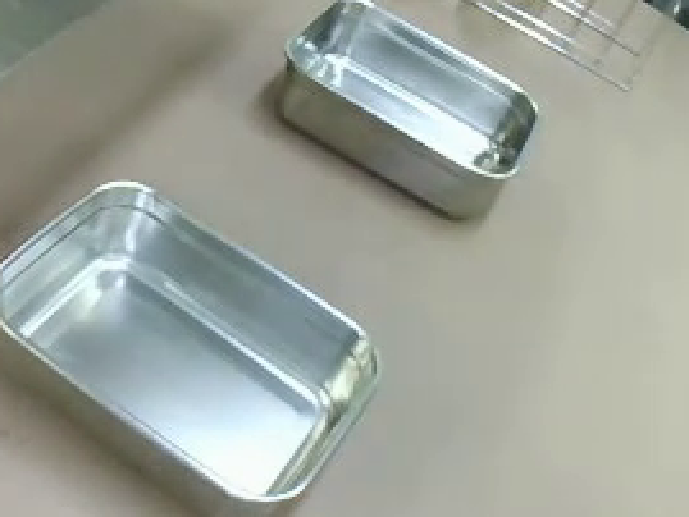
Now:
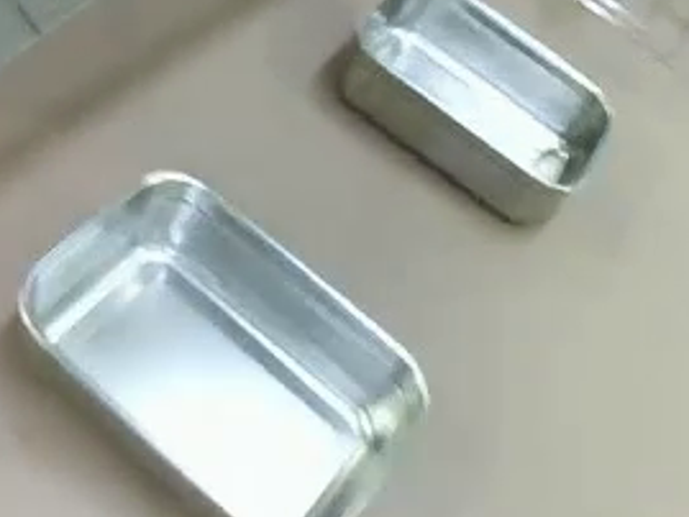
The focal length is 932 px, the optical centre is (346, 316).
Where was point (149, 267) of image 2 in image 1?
[108, 274]
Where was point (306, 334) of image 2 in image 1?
[260, 321]
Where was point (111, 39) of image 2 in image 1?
[60, 80]
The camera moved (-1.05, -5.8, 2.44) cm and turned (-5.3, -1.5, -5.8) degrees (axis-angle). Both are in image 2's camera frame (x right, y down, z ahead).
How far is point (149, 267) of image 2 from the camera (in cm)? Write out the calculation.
Match in image 1: (108, 274)
Lens distortion: small
Without the rotation = (108, 274) rotated by (5.3, 1.5, 5.8) degrees = (141, 165)
Disparity in y = 165 - 267 = -102 px
Pixels from centre = 165 - 316 = -151 px
Depth = (focal length * move down - pixels from centre * move ahead) / disparity = (932 * (-5.8) - (-151) * 2.44) / (-102) = (-5405.6 - (-368.44)) / (-102) = -5037.16 / (-102) = 49.4 cm
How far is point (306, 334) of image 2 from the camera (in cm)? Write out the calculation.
Match in image 1: (260, 321)
Lens distortion: small
Without the rotation = (260, 321) rotated by (5.3, 1.5, 5.8) degrees = (289, 227)
Disparity in y = 227 - 334 = -107 px
Pixels from centre = 227 - 316 = -89 px
Depth = (focal length * move down - pixels from centre * move ahead) / disparity = (932 * (-5.8) - (-89) * 2.44) / (-107) = (-5405.6 - (-217.16)) / (-107) = -5188.44 / (-107) = 48.5 cm
